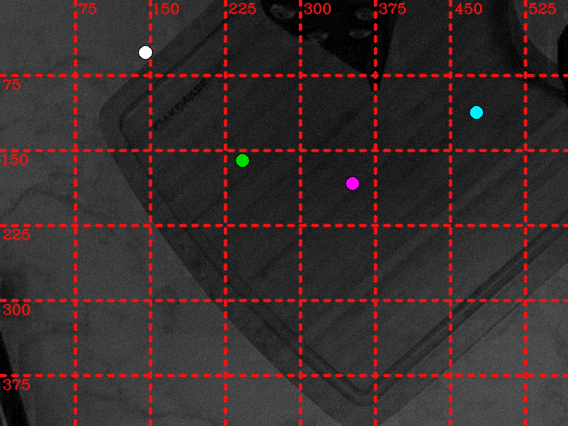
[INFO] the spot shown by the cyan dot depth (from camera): 16.5 inches
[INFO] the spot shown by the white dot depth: 19.1 inches
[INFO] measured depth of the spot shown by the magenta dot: 17.0 inches
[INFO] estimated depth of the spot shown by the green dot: 17.7 inches
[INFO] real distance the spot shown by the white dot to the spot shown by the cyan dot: 9.7 inches
